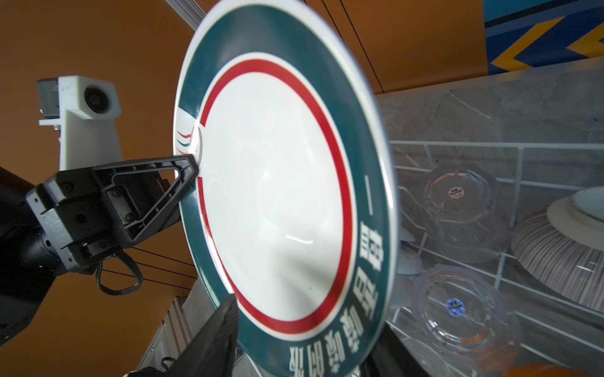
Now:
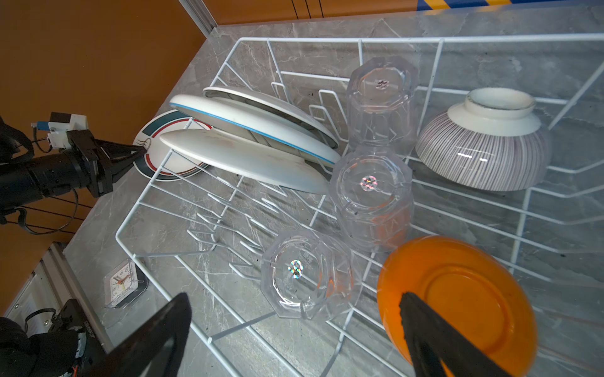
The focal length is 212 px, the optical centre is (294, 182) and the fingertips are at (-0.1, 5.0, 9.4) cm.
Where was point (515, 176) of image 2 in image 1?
out of view
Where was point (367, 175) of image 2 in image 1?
[453, 298]
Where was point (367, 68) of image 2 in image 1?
[437, 174]
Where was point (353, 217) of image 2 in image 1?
[442, 347]
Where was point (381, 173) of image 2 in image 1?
[468, 297]
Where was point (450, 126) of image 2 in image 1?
[553, 234]
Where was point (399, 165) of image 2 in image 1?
[490, 292]
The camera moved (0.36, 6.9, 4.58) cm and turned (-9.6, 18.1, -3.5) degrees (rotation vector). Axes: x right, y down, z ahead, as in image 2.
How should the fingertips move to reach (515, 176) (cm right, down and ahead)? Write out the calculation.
Same point in image 1: out of view, so can't triangulate
Estimated depth: about 18.2 cm
Right of the camera = (x - centre x) * depth / focal length = (515 - 294) * 18.2 / 212 = 19.0 cm
Down from the camera = (y - centre y) * depth / focal length = (176 - 182) * 18.2 / 212 = -0.5 cm
Offset = (right, down, depth) - fingertips = (19.0, -0.5, 18.2) - (-0.1, 5.0, 9.4) = (19.1, -5.5, 8.8) cm
Between the fingers? no
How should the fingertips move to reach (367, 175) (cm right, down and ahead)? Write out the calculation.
Same point in image 1: (453, 298)
Lens distortion: small, but non-square pixels can throw off triangulation
Estimated depth: about 18.0 cm
Right of the camera = (x - centre x) * depth / focal length = (367 - 294) * 18.0 / 212 = 6.2 cm
Down from the camera = (y - centre y) * depth / focal length = (175 - 182) * 18.0 / 212 = -0.6 cm
Offset = (right, down, depth) - fingertips = (6.2, -0.6, 18.0) - (-0.1, 5.0, 9.4) = (6.3, -5.6, 8.6) cm
Between the fingers? no
